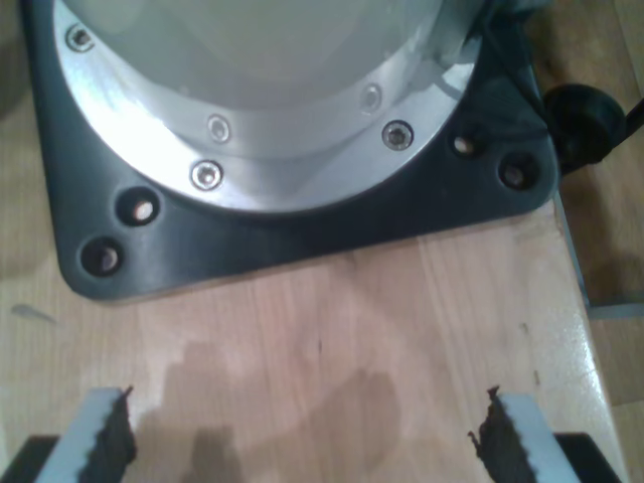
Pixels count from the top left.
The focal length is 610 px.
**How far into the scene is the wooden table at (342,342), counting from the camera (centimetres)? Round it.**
18

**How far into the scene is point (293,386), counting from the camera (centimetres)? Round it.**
17

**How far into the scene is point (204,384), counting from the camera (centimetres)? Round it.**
17

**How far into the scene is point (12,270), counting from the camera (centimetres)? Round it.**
18

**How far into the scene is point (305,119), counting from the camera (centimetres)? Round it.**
15

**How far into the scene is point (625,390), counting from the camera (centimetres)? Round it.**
89

